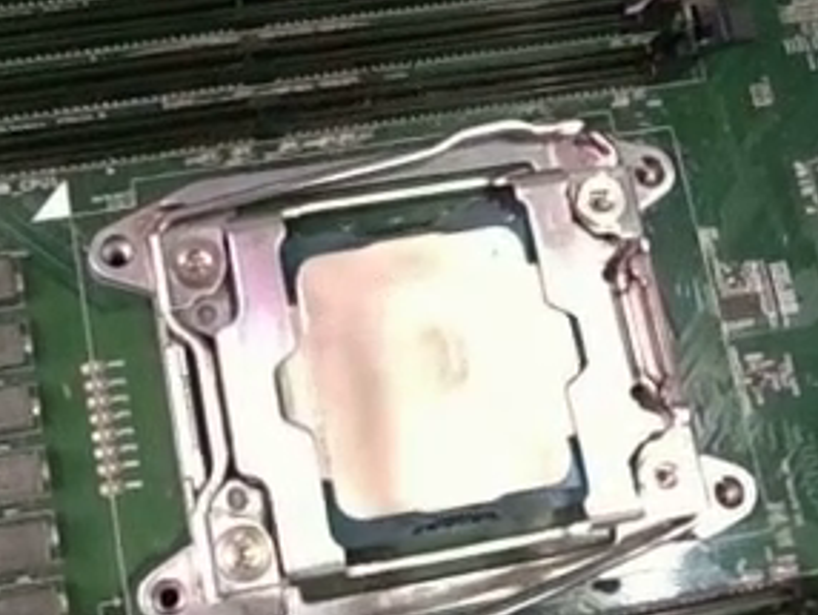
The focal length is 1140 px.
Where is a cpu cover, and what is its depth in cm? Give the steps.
Position in the image: (604, 356)
Opposite edges: (179, 444), (670, 346)
Apparent span = √((670 − 179)² + (444 − 346)²) = 501 px
Real span ≈ 8.3 cm
Depth = focal length × real span ÷ apparent span = 1140 × 8.3 ÷ 501 = 18.9 cm
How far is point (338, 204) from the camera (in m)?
0.188
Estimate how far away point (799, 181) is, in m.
0.203
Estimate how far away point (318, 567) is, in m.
0.175
